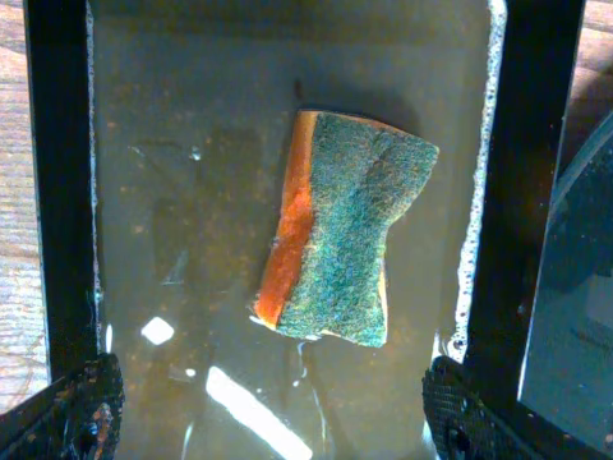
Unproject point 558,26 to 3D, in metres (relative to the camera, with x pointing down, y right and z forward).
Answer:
(-0.077, 0.095, 0.163)

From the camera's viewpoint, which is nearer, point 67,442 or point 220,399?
point 67,442

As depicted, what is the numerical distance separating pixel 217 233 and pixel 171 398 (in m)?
0.082

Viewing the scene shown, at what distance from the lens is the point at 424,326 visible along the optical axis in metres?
0.209

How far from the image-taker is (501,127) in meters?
0.192

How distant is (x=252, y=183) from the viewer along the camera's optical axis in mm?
179

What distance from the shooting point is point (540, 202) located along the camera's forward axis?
17.3cm

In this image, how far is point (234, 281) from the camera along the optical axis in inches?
7.31

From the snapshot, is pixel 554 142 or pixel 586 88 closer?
pixel 554 142

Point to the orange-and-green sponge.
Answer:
[341,230]

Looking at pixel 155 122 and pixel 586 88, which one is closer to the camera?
pixel 155 122

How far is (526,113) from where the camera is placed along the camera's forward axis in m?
0.178

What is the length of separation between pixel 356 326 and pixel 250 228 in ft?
0.201

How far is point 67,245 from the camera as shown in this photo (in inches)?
5.83

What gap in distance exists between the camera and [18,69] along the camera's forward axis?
0.507ft

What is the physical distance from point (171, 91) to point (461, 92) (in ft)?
0.414

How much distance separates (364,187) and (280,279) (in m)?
0.051

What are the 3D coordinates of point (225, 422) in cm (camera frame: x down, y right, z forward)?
(9.3, -4.0, 19.8)
